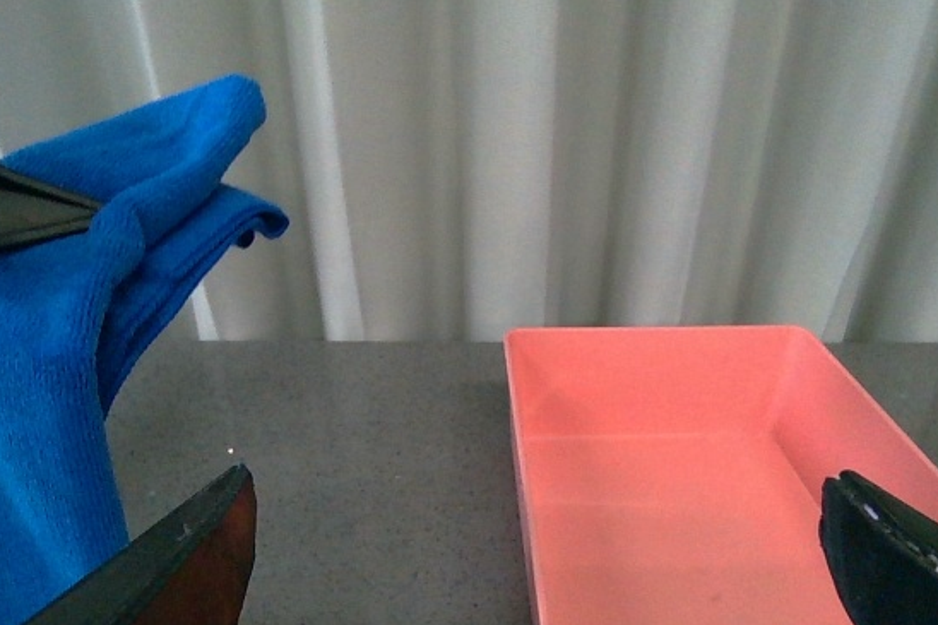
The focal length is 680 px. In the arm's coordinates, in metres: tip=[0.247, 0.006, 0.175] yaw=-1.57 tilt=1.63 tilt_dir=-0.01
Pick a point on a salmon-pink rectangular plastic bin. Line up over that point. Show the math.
Salmon-pink rectangular plastic bin: pixel (694, 517)
Going straight down, the gripper lands: below the picture
Error right in the picture: about 0.147 m
Error up in the picture: about 0.301 m
Picture right, in the arm's axes = (cos(yaw), sin(yaw)) = (cos(-1.57), sin(-1.57)) = (0.001, -1.000)
Picture up, in the arm's axes = (-sin(yaw), cos(yaw)) = (1.000, 0.001)
Move = error right * picture right + error up * picture up = 0.147 * (0.001, -1.000) + 0.301 * (1.000, 0.001) = (0.301, -0.147) m
Target = tip + move = (0.247, 0.006) + (0.301, -0.147) = (0.548, -0.141) m
Distance to move = sqrt(0.301^2 + (-0.147)^2) = 0.335 m
Lined up before moving (within 0.02 m)? 0.335 >= 0.02, so no
